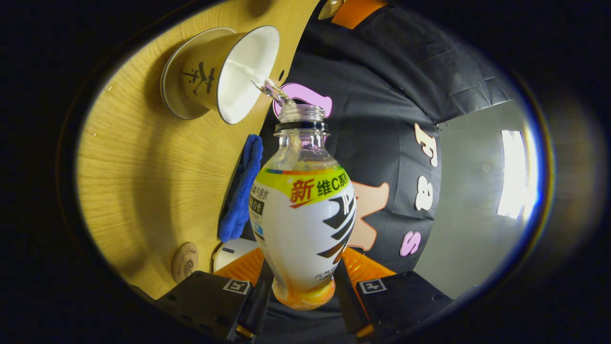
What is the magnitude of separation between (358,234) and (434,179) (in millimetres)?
815

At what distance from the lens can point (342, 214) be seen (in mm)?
66

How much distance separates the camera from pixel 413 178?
742 millimetres

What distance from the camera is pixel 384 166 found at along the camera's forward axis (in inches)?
26.31

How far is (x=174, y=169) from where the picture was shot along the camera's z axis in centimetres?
12.4

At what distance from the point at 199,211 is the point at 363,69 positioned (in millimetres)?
1022

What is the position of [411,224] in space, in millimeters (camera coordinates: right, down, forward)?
(625, 325, 712)

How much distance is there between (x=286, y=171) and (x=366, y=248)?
2.368 feet

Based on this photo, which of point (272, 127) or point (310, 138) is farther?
point (272, 127)

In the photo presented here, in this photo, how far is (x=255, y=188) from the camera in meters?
0.070

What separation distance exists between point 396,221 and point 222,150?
2.702ft

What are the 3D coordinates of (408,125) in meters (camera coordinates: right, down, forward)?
(0.677, -0.376, 0.798)

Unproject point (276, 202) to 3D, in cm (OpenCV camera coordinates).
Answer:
(-1.2, 1.3, 6.2)

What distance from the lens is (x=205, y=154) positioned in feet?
0.626

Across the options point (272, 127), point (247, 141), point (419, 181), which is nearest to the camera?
point (247, 141)

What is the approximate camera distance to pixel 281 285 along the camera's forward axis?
0.284 ft

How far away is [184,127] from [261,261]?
0.542 feet

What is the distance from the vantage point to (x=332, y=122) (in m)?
0.612

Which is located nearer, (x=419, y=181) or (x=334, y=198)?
(x=334, y=198)

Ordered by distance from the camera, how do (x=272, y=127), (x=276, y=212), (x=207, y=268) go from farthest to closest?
(x=272, y=127), (x=207, y=268), (x=276, y=212)

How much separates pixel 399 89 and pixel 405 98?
9.6 centimetres

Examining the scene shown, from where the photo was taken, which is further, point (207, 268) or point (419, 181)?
point (419, 181)

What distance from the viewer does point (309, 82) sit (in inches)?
23.81
